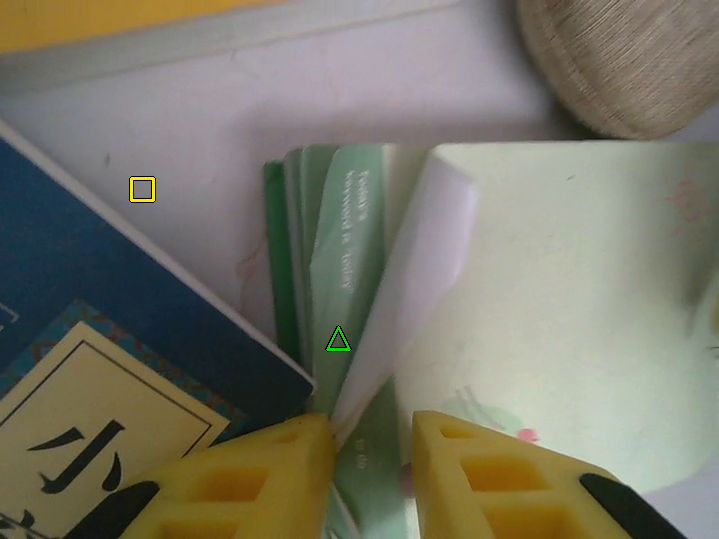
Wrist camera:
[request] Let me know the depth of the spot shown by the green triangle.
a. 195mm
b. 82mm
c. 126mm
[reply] b
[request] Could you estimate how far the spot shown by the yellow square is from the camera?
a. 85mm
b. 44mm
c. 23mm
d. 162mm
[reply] a
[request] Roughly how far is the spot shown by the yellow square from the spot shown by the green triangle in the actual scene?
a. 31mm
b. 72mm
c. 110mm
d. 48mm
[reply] d
